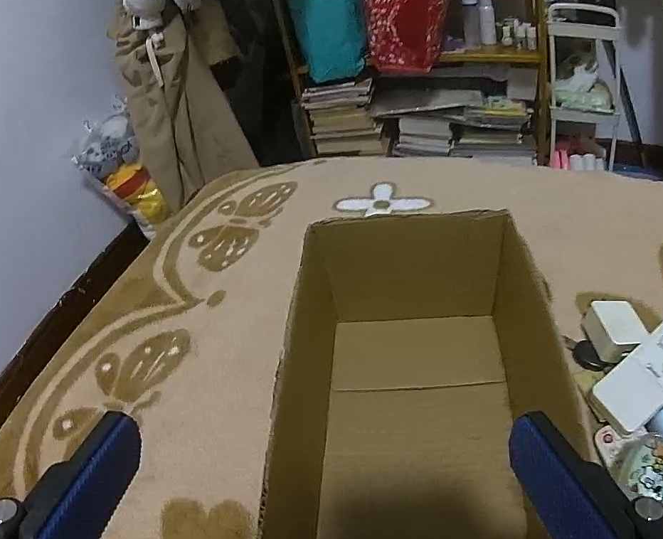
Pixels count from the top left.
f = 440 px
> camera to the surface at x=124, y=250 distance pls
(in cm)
I'd say 129.7 cm.
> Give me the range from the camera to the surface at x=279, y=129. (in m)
1.287 m or so.
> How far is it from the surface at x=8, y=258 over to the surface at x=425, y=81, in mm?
About 1242 mm apart.
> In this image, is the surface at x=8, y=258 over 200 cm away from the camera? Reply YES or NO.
NO
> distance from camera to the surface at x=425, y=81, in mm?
Estimated at 1138 mm.
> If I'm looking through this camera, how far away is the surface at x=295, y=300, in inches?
Approximately 10.0 in.
